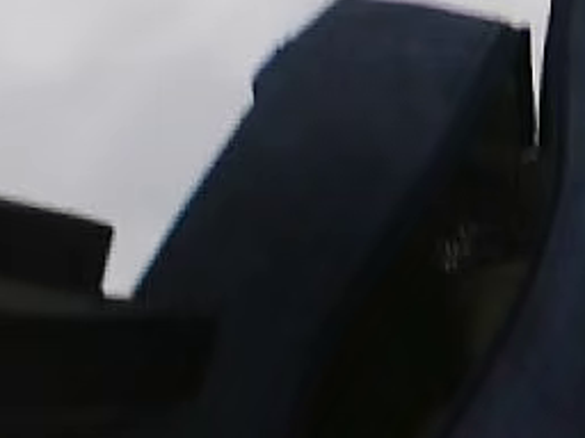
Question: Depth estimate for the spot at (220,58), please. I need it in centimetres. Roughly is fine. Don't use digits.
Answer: fifty-six centimetres

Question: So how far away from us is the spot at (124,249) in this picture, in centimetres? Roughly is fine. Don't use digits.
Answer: fifty-one centimetres

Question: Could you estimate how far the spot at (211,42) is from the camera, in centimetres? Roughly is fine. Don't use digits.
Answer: fifty-seven centimetres

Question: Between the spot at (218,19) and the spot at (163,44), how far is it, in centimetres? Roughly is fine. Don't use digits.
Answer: three centimetres

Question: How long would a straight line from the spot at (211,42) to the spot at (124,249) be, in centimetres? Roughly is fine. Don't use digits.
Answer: twelve centimetres

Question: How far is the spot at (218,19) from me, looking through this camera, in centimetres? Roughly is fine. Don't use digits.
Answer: fifty-eight centimetres

